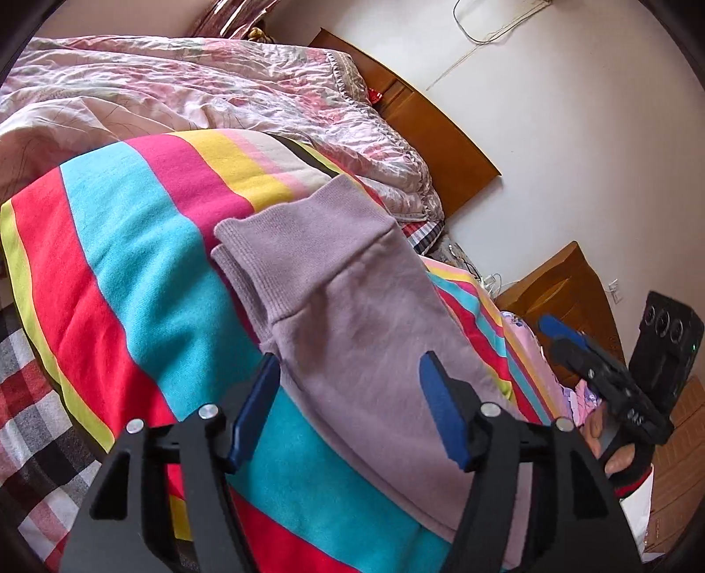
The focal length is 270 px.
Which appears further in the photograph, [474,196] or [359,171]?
[474,196]

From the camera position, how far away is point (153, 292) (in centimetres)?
10.7

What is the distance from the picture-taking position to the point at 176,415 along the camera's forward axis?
98mm

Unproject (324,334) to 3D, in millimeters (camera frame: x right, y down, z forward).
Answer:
(-15, 26, 154)

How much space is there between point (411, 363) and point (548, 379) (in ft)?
5.091

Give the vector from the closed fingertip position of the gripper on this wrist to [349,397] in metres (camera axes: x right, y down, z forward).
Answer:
(-0.001, 0.027, 0.018)

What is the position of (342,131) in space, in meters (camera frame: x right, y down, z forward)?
(-0.044, -0.716, 1.092)

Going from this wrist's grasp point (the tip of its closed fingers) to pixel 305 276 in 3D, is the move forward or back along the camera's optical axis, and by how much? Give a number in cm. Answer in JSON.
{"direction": "forward", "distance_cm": 2.1}

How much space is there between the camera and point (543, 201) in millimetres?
1278

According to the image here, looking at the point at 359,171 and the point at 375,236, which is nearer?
the point at 375,236

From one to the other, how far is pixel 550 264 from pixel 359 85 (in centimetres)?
154.9

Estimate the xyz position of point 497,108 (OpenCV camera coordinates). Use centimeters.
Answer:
(84.8, -105.3, 115.6)

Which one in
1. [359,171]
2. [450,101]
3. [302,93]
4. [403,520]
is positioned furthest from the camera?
[450,101]

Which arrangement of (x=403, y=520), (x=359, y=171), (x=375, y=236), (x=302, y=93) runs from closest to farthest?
(x=403, y=520)
(x=375, y=236)
(x=359, y=171)
(x=302, y=93)

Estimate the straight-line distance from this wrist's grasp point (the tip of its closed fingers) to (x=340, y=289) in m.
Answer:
0.050

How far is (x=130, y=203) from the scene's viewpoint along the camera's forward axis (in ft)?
0.393

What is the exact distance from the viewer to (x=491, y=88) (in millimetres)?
1109

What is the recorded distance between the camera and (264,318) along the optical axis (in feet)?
0.468

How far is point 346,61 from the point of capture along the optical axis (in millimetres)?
1154

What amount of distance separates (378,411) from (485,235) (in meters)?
1.643

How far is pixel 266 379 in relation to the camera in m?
0.094

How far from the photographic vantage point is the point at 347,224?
0.196 meters

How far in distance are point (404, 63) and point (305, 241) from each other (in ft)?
5.790

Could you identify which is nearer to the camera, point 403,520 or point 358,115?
point 403,520

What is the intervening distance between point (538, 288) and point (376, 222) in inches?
64.37

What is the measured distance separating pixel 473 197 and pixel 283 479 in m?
1.679

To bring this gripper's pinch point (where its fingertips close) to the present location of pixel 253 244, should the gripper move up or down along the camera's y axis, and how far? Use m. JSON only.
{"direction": "up", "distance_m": 0.058}
